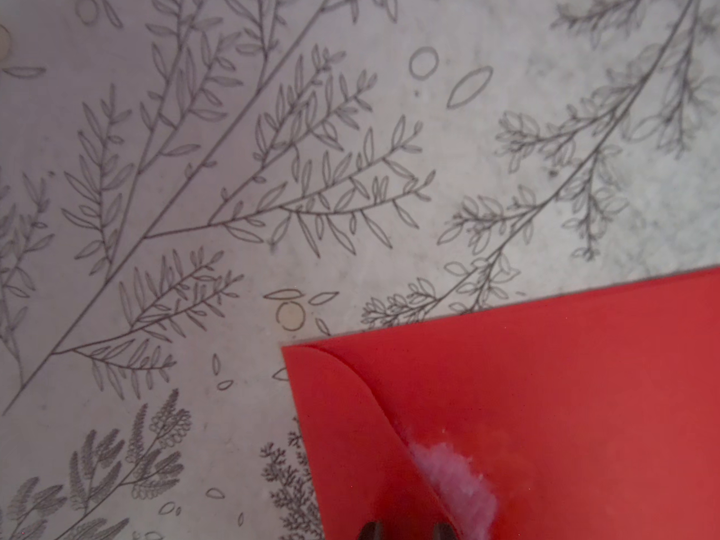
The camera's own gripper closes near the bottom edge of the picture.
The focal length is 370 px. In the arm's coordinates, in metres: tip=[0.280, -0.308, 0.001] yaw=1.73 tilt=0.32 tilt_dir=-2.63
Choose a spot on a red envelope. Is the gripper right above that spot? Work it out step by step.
Red envelope: pixel (597, 399)
Spot straight below the gripper: (416, 536)
Error right in the picture ≈ 0.040 m
Error up in the picture ≈ 0.036 m
Picture right, in the arm's axes = (cos(yaw), sin(yaw)) = (cos(1.73), sin(1.73)) = (-0.159, 0.987)
Picture up, in the arm's axes = (-sin(yaw), cos(yaw)) = (-0.987, -0.159)
Move = error right × picture right + error up × picture up = 0.040 × (-0.159, 0.987) + 0.036 × (-0.987, -0.159) = (-0.042, 0.034) m
Goal = tip + move = (0.280, -0.308) + (-0.042, 0.034) = (0.238, -0.274) m
Distance to move = √((-0.042)² + 0.034²) = 0.054 m
Lined up (within 0.02 m)? 0.054 ≥ 0.02, so no
